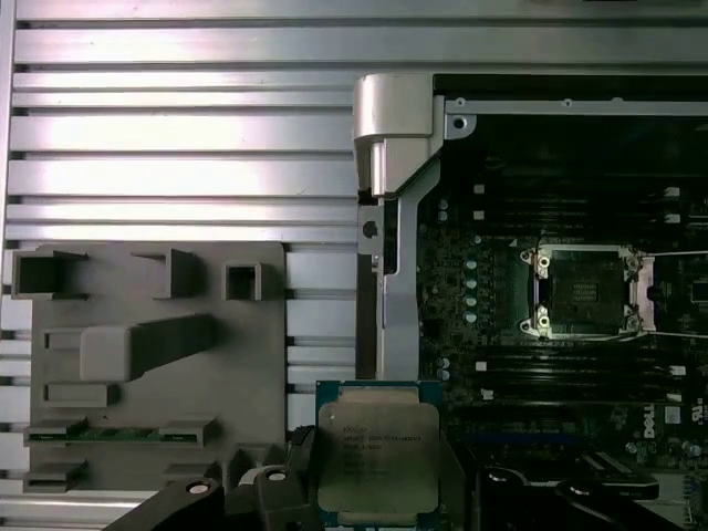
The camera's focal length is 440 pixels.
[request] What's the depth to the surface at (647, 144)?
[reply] 25.7 cm
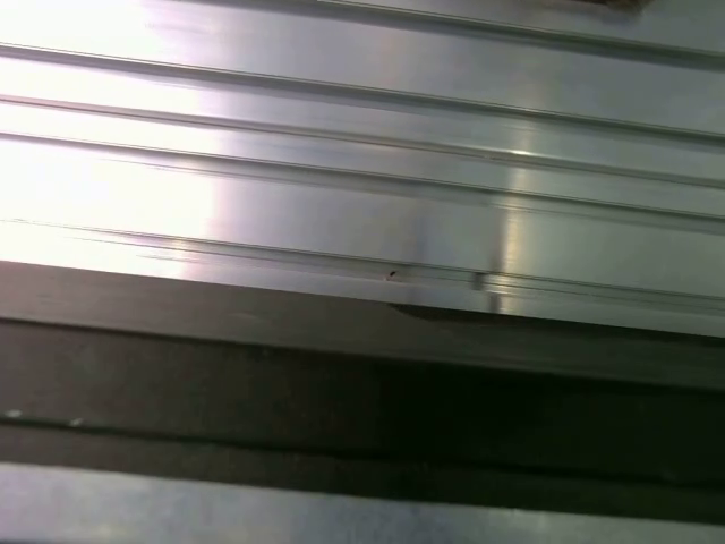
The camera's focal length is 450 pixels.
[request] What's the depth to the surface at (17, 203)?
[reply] 20.4 cm
